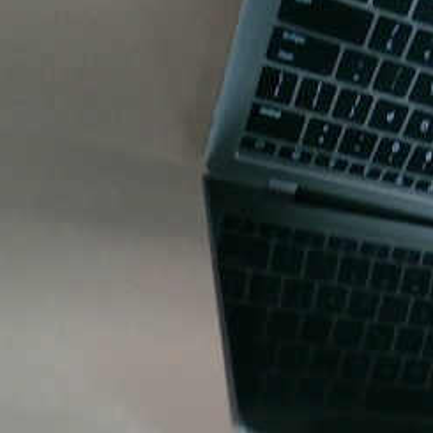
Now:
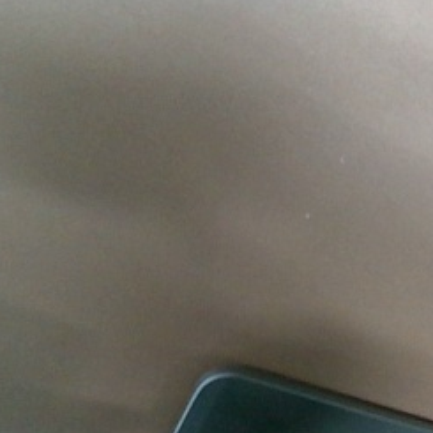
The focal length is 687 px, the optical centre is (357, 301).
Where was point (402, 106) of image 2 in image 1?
out of view
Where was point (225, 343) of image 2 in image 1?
out of view
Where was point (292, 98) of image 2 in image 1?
out of view
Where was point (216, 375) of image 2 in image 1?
out of view
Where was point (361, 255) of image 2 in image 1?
out of view
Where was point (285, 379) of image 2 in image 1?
out of view
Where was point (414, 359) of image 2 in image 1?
out of view
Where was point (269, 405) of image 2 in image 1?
out of view
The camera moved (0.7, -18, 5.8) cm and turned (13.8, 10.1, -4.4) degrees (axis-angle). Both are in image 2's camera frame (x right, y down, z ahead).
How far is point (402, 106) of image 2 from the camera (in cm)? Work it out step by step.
Same point in image 1: out of view, so can't triangulate
Estimated depth ≈ 18.4 cm
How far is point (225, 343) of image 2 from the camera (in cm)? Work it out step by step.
Same point in image 1: out of view, so can't triangulate
Estimated depth ≈ 20.6 cm
